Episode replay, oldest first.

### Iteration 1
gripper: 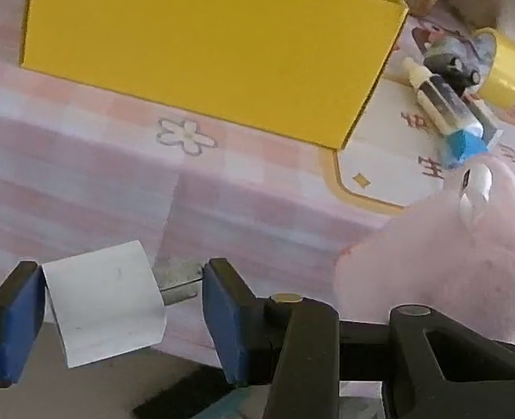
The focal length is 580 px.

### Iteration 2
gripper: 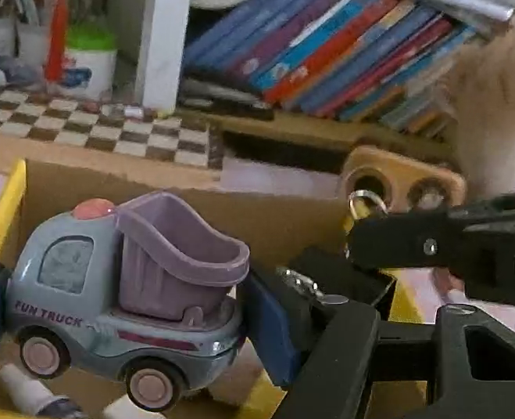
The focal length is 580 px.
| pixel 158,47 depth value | 656 mm. |
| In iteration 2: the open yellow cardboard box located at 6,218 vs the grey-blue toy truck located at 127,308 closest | The grey-blue toy truck. |
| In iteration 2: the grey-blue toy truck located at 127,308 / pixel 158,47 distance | 579 mm. |
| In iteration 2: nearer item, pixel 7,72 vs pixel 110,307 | Pixel 110,307. |
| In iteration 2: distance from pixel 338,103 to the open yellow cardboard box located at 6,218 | 576 mm. |
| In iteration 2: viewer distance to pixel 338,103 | 800 mm. |
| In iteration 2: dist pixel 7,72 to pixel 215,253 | 734 mm. |
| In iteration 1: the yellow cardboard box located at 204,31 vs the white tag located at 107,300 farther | The yellow cardboard box. |
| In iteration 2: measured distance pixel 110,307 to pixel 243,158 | 658 mm. |
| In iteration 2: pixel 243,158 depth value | 774 mm. |
